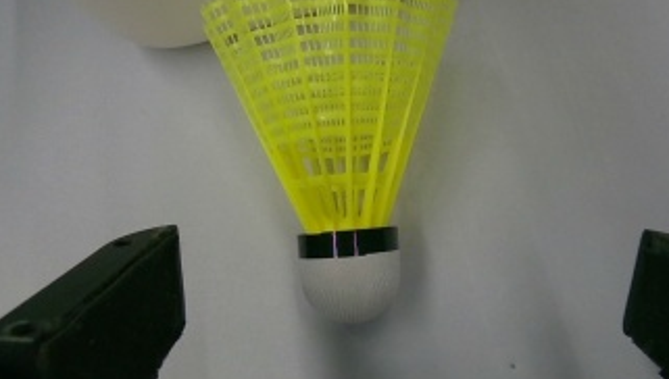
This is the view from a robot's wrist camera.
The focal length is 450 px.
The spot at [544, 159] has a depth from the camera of 0.132m.
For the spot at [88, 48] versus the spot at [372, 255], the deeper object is the spot at [88, 48].
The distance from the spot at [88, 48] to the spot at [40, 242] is 0.074m.
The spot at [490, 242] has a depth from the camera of 0.127m.
